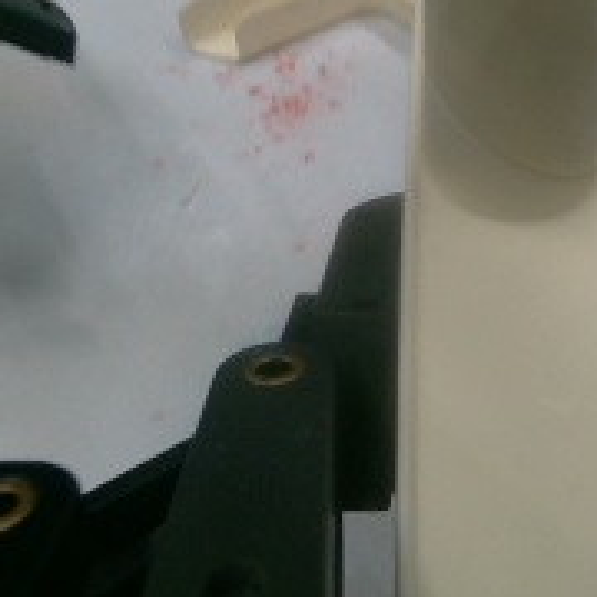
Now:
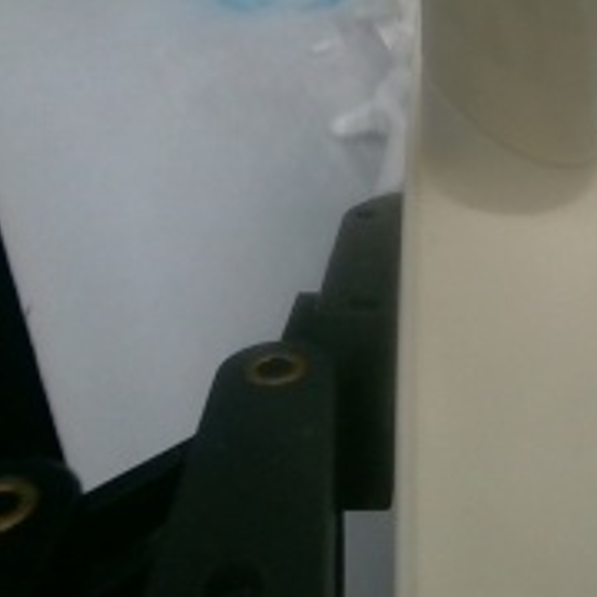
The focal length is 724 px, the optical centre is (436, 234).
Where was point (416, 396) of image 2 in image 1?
moved
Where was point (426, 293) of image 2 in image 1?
moved
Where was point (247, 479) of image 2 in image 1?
on the gripper
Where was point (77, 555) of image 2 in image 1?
on the gripper
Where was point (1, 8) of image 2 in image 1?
out of view
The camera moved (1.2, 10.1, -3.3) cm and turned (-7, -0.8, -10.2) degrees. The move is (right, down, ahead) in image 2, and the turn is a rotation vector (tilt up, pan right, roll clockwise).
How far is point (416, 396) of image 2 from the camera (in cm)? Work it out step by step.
In image 1: it moved, so can't triangulate
Estimated depth ≈ 7.5 cm
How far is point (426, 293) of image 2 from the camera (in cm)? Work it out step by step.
In image 1: it moved, so can't triangulate
Estimated depth ≈ 8.4 cm
